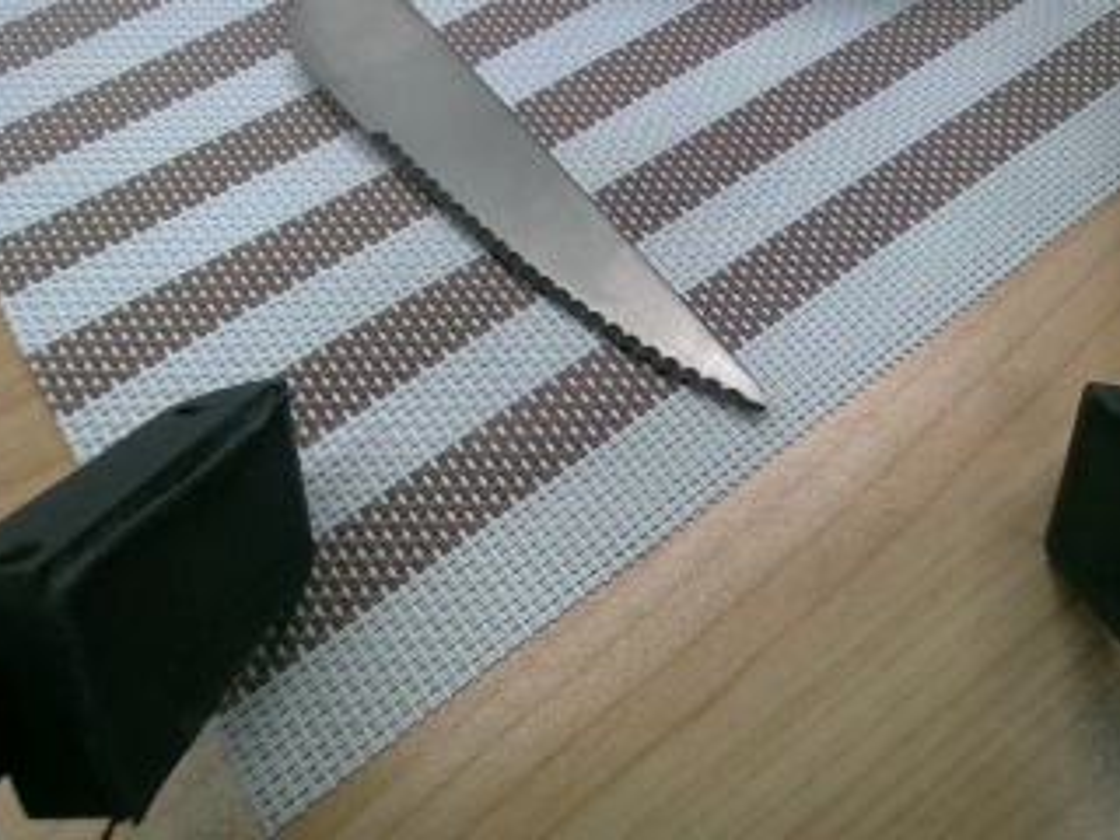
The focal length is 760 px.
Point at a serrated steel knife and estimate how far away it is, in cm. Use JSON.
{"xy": [526, 194], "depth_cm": 11.6}
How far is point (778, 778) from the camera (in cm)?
8.5
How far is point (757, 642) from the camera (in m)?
0.091
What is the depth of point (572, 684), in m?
0.089
